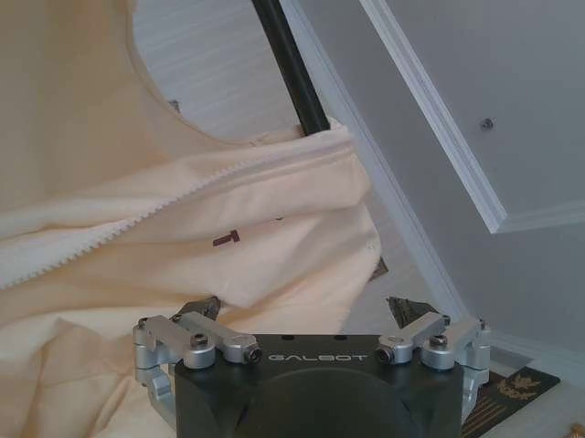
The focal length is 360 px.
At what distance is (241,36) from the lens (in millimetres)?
1733

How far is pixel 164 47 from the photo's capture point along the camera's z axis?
1671 mm

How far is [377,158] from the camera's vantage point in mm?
1975

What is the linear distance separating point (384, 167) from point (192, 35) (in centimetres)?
118.7

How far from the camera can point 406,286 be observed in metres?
1.907

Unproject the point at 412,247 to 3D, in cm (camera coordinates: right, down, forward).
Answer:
(68.4, 14.4, 196.6)

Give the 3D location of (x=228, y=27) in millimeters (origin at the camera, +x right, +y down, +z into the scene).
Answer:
(-294, -948, 1734)

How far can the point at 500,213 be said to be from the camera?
1.539 meters

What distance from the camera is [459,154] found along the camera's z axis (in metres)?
1.548

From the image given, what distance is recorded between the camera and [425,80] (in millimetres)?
1538

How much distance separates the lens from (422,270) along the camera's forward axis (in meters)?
1.961

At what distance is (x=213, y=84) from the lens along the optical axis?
1.699 meters

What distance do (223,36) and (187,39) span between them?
17.0cm

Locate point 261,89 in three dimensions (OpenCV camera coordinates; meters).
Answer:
(-0.128, -0.637, 1.722)
